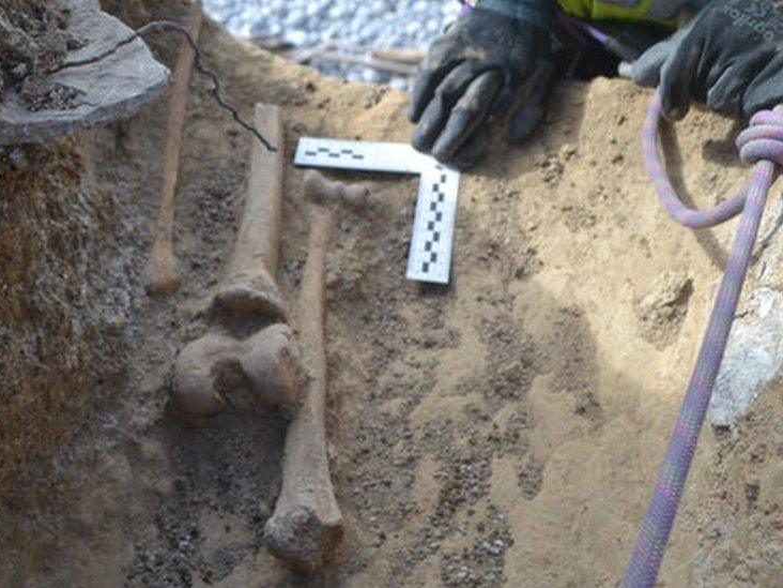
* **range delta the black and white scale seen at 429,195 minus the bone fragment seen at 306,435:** 179 mm
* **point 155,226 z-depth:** 1190 mm
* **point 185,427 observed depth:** 1114 mm
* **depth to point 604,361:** 1121 mm
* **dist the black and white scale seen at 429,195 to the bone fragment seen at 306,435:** 261 mm
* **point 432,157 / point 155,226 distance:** 228 mm
